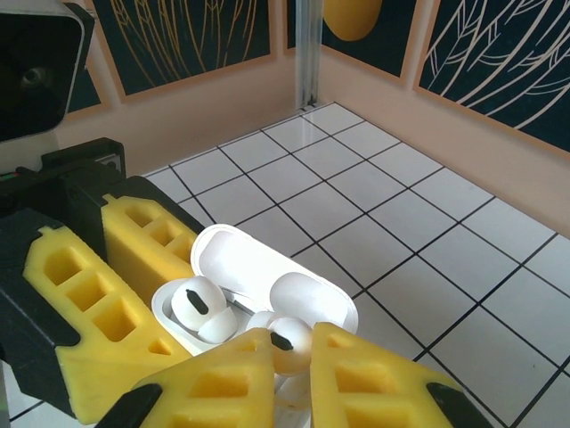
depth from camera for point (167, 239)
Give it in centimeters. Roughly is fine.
13

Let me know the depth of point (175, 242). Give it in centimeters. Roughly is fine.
13

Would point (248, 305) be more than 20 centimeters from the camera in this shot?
No.

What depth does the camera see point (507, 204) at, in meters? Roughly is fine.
0.56

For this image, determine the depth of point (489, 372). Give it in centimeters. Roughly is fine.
38

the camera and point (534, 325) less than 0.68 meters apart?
Yes.

